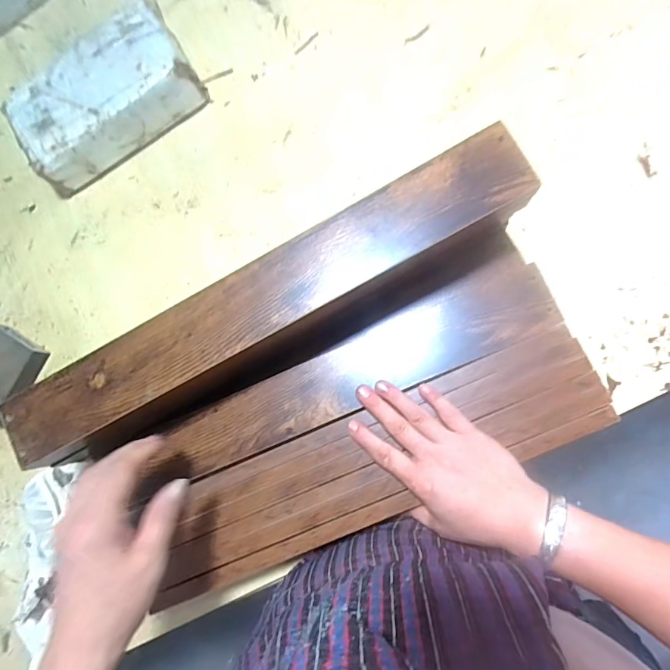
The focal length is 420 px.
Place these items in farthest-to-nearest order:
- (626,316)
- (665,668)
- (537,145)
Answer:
(537,145)
(626,316)
(665,668)

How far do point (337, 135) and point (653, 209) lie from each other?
344mm

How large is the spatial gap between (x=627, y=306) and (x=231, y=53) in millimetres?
532

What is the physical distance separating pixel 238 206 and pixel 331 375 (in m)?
0.24

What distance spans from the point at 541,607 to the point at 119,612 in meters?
0.25

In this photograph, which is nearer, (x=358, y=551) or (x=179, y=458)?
(x=358, y=551)

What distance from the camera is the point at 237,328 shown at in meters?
0.34

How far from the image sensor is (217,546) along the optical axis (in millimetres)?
385

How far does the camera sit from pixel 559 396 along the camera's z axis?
36.5 centimetres

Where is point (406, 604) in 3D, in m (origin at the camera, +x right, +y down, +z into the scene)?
(0.040, 0.151, 0.222)

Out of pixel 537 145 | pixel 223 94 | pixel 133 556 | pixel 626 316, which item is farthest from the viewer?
pixel 223 94

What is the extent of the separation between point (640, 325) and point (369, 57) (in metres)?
0.42

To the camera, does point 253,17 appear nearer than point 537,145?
No

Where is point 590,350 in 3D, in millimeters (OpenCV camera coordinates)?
(256, 18, 419)

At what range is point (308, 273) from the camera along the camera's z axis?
0.33 m

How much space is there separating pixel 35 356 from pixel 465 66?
0.59m

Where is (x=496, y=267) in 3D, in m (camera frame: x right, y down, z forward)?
(0.152, -0.060, 0.402)

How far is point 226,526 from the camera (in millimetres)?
389

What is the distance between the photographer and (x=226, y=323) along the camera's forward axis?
13.33 inches

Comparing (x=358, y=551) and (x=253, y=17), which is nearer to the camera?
(x=358, y=551)

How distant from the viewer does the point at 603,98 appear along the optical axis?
46.7 cm

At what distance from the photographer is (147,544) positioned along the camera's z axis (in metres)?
0.28

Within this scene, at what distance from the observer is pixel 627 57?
46.9cm
